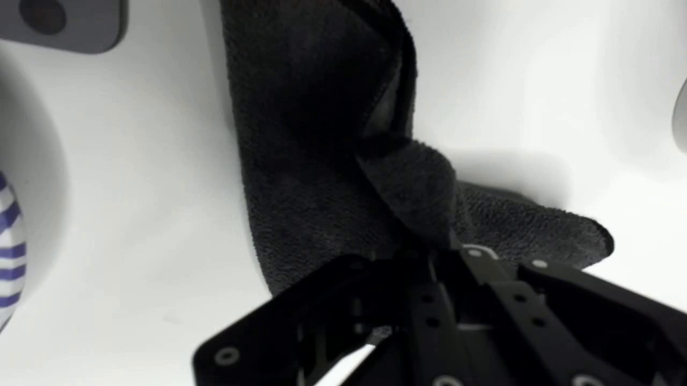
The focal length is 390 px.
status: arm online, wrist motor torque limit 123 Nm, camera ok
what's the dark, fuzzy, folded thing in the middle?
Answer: a dark cloth
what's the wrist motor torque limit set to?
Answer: The wrist motor torque limit is 123 Nm.
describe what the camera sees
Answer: A black gripper is over a crumpled dark grey cloth on a white surface, with a blue-and-white striped object at the left edge and parts of grey objects at the top left and right edges.
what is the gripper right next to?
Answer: The gripper is right next to the dark cloth.
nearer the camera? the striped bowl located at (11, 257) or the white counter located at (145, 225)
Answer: the striped bowl
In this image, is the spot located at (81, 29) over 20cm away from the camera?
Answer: no
